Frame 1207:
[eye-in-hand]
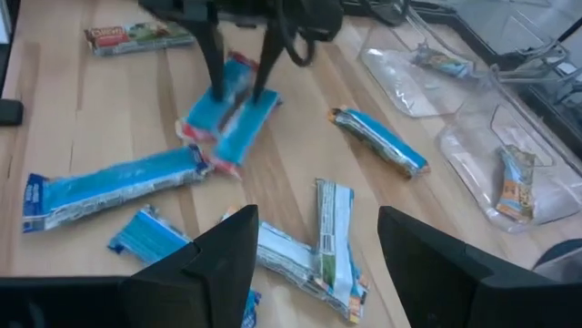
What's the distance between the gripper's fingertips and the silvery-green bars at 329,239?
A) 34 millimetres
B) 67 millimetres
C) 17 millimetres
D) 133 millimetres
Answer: D
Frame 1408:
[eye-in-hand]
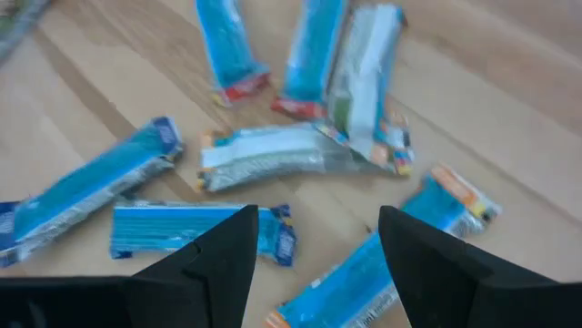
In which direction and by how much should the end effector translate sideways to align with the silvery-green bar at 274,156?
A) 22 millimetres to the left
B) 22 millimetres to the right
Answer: A
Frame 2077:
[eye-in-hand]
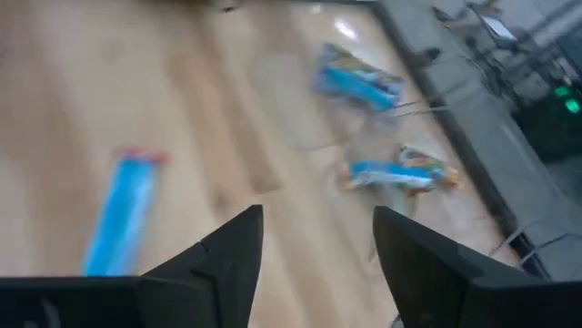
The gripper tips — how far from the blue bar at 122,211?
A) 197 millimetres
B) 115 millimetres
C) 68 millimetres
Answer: A
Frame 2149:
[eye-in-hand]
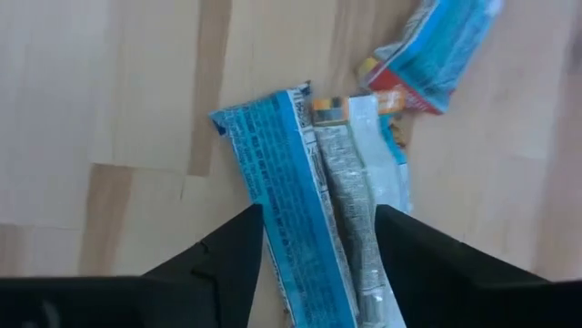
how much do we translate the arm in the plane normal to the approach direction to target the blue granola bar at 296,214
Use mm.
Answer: 9 millimetres to the left / 0 millimetres up
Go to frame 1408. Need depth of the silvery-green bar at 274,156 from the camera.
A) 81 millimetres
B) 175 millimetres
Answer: B
